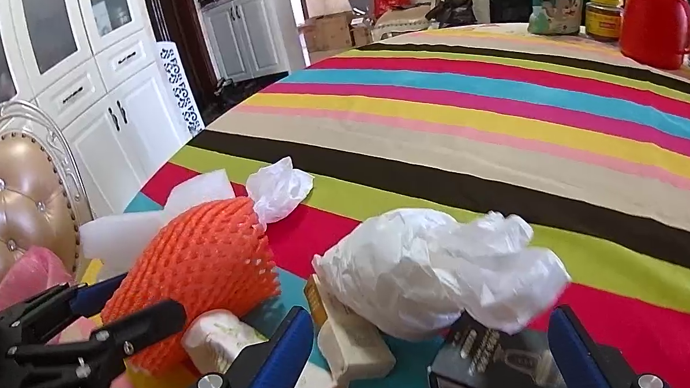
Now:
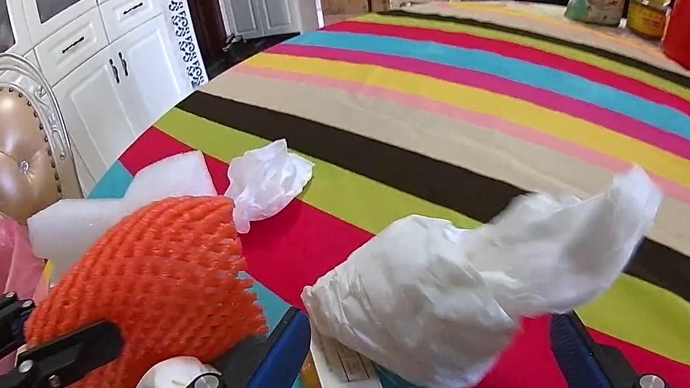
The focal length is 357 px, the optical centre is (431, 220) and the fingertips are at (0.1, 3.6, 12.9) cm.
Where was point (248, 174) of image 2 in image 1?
[263, 186]
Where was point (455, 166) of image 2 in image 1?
[429, 168]
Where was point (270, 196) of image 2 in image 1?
[282, 201]
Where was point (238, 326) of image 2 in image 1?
[268, 291]
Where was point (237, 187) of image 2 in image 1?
[255, 196]
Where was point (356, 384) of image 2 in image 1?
[354, 319]
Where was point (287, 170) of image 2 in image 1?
[293, 182]
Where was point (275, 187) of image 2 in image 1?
[285, 195]
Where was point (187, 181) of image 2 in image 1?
[218, 190]
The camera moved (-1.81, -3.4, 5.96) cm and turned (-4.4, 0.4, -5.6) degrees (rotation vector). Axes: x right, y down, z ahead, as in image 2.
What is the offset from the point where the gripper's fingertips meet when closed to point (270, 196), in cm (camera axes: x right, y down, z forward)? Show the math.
Same point in image 1: (282, 201)
Lens distortion: small
With the camera's turn undone = (282, 201) rotated by (4.4, -0.4, 5.6) degrees = (282, 158)
Disparity in y = 158 - 196 = -38 px
Pixels from centre = 158 - 220 = -62 px
Depth = (focal length * move down - pixels from centre * move ahead) / disparity = (357 * (-3.4) - (-62) * 5.96) / (-38) = (-1213.8 - (-369.52)) / (-38) = -844.28 / (-38) = 22.2 cm
Right of the camera: about -10.7 cm
Down from the camera: about -1.6 cm
Offset = (right, down, depth) - fingertips = (-10.7, -1.6, 22.2) - (0.1, 3.6, 12.9) = (-10.8, -5.2, 9.3) cm
Would the fingertips close on that exact spot? no
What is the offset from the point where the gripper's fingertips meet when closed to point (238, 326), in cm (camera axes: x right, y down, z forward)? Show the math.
Same point in image 1: (268, 291)
Lens distortion: too large to triangulate
Depth by eye: about 14.2 cm
Right of the camera: about -8.9 cm
Down from the camera: about 4.9 cm
Offset = (right, down, depth) - fingertips = (-8.9, 4.9, 14.2) - (0.1, 3.6, 12.9) = (-9.0, 1.3, 1.3) cm
Would the fingertips close on that exact spot? no
